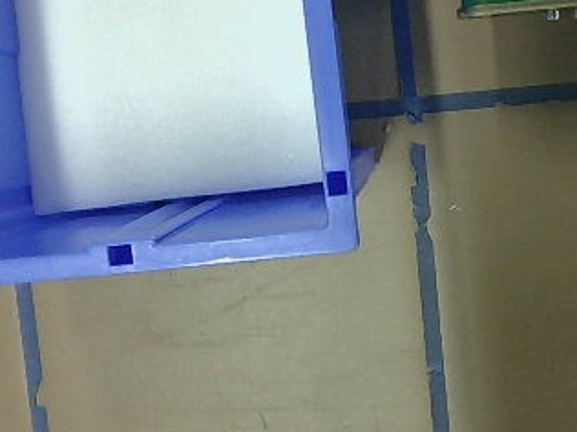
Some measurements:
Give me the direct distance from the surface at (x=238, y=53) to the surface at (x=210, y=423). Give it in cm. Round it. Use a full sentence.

The direct distance between the surface at (x=238, y=53) and the surface at (x=210, y=423) works out to 23 centimetres.

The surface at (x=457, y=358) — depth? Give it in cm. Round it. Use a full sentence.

The estimated depth of the surface at (x=457, y=358) from the camera is 50 centimetres.

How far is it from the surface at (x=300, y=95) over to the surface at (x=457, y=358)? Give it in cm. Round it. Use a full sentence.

The 3D distance between the surface at (x=300, y=95) and the surface at (x=457, y=358) comes to 18 centimetres.

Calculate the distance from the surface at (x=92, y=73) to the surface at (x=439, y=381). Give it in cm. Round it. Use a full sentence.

The 3D distance between the surface at (x=92, y=73) and the surface at (x=439, y=381) comes to 27 centimetres.

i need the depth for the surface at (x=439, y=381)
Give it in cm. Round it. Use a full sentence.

The distance from the camera to the surface at (x=439, y=381) is 50 centimetres.

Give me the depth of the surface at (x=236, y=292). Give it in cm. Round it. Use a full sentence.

The surface at (x=236, y=292) is at a depth of 52 centimetres.

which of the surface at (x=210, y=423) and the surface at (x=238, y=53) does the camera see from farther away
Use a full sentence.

Between the surface at (x=210, y=423) and the surface at (x=238, y=53), the greater distance from the camera belongs to the surface at (x=210, y=423).

